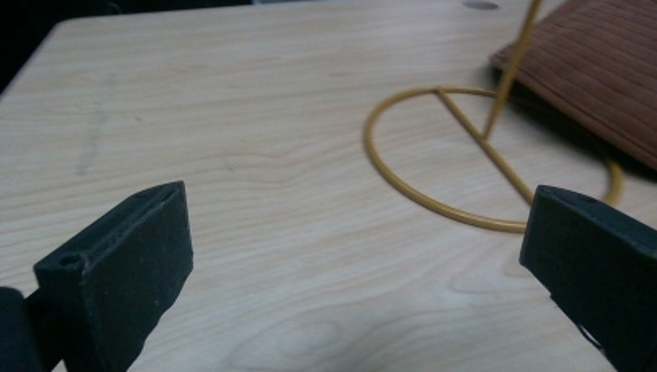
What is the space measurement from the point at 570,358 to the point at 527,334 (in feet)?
0.05

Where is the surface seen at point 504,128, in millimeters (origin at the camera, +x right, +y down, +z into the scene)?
(131, -43, 261)

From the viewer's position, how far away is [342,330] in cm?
14.2

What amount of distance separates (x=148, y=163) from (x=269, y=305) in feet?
0.44

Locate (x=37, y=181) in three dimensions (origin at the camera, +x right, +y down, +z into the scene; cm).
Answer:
(-17.6, -0.3, 20.8)

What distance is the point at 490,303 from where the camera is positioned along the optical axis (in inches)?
6.00

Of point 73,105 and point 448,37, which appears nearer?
point 73,105

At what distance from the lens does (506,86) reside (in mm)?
215

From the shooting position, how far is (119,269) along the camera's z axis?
0.06 meters

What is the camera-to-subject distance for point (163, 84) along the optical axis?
307 mm

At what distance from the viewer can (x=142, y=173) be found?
21.6cm

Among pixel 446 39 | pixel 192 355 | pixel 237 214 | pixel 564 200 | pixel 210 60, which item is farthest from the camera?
pixel 446 39

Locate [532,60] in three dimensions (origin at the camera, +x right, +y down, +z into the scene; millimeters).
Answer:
(154, -95, 264)

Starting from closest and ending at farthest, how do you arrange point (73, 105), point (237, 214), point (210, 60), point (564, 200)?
point (564, 200) < point (237, 214) < point (73, 105) < point (210, 60)

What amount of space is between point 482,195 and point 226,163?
0.16 meters

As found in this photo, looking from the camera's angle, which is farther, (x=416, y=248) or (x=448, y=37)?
(x=448, y=37)

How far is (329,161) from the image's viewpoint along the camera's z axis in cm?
22.7

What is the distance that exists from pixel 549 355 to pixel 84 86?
14.83 inches

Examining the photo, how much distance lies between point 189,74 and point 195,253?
215 millimetres

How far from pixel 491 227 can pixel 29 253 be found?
233mm

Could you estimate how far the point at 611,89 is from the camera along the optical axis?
0.23 meters

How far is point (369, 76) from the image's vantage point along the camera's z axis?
325 mm

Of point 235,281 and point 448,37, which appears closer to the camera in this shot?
point 235,281
